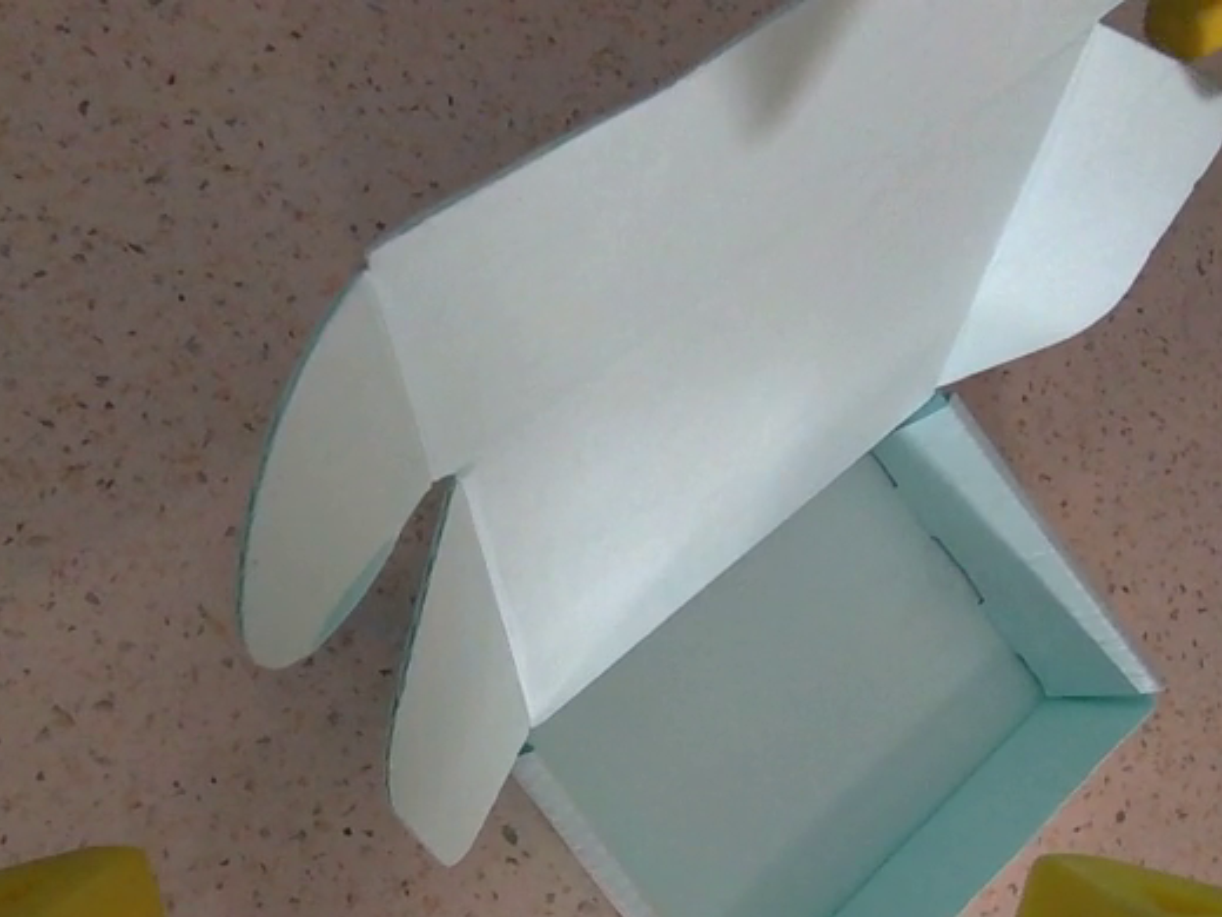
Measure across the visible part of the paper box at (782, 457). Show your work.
Physical size ≈ 19.3 cm
Endpoints: (427, 847), (1151, 53)
Size in the image = √((1151 − 427)² + (847 − 53)²) = 1075 px
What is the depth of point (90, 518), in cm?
22.6
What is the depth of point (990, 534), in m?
0.26
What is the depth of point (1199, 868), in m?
0.29
